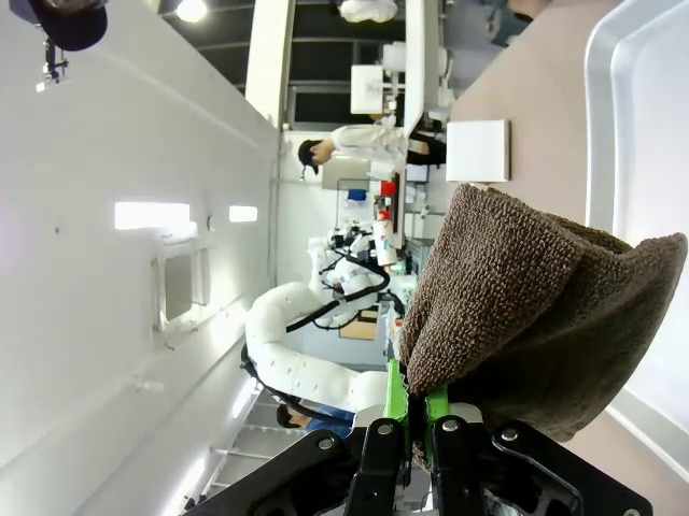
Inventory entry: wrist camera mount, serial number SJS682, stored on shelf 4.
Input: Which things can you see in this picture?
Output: I can see a brown cloth, a black gripper with green fingertips, a white tray, a small white box-like object, a white robot arm and some people in the background.
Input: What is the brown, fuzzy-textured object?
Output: It is a piece of brown terry cloth, like a small towel.
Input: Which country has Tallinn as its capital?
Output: Estonia
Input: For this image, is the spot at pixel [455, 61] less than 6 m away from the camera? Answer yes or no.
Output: yes
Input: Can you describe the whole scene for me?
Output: The view is turned sideways and shows a bright indoor workspace with white walls and ceiling lights. A black gripper with green tips is holding a brown cloth near a white tray on a tan surface. A white robot arm and a person in a white top and dark cap can be seen further back.
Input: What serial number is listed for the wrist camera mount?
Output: The serial number listed is SJS682.
